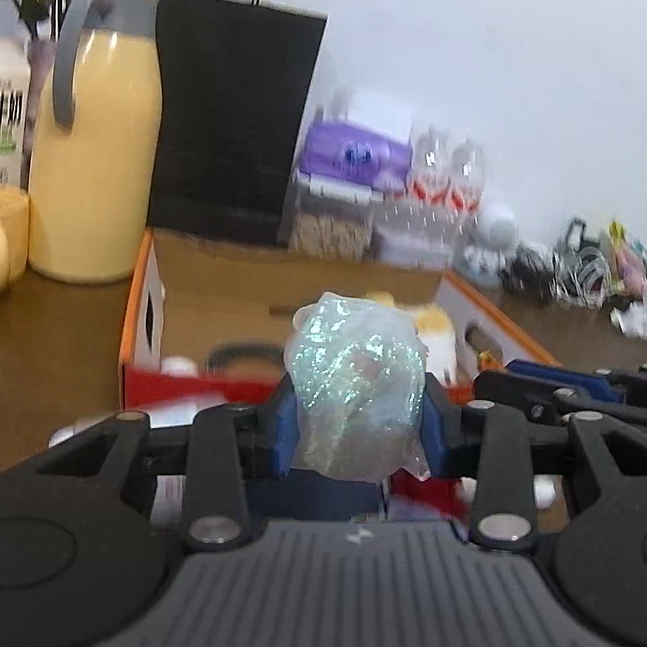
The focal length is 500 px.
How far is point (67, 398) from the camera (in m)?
0.30
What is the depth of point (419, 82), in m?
0.74
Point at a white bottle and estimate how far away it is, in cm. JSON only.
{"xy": [465, 165], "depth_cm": 77.9}
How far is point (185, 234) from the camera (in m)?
0.61
